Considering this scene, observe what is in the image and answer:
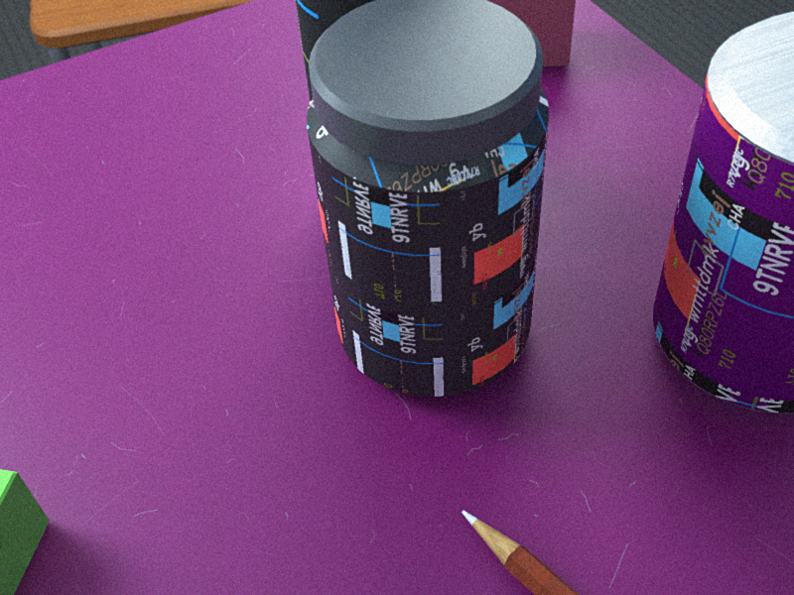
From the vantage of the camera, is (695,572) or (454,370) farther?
(454,370)

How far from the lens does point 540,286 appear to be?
1.180 feet

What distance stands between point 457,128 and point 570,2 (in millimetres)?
213

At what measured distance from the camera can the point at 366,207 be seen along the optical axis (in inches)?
10.34

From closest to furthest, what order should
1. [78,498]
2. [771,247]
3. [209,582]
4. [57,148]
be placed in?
[771,247] < [209,582] < [78,498] < [57,148]

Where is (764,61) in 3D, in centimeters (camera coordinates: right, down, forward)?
(10.1, -6.5, 26.3)

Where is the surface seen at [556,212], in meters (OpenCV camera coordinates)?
(0.064, -0.034, 0.385)

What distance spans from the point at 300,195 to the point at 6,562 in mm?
185

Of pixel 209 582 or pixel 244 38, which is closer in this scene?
pixel 209 582

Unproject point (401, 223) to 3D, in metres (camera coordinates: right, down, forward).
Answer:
(0.001, -0.020, 0.262)

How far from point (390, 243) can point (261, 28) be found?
25.7 cm

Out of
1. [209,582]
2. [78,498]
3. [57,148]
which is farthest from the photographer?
[57,148]

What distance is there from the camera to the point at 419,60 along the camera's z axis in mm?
257

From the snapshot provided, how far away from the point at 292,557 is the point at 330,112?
0.135 meters

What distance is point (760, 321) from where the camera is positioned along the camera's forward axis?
0.284m

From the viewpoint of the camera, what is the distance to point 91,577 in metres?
0.290

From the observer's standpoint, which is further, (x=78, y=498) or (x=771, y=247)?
(x=78, y=498)

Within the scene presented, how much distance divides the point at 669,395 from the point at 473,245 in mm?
101

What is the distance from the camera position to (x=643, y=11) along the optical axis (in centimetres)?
215.8

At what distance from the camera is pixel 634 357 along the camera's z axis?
335 millimetres

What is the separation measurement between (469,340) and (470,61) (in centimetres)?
9.0

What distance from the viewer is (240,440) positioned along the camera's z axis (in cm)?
32.0

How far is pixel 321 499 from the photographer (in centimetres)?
30.4
